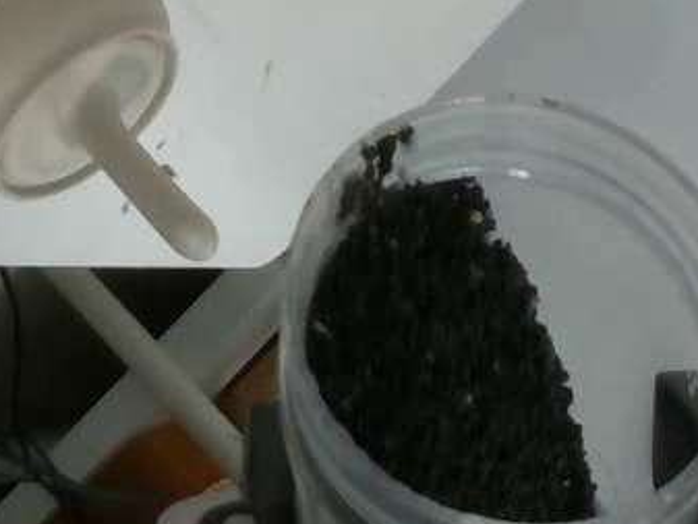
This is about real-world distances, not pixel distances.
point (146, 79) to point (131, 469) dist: 3 feet
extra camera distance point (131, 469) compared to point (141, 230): 2 feet
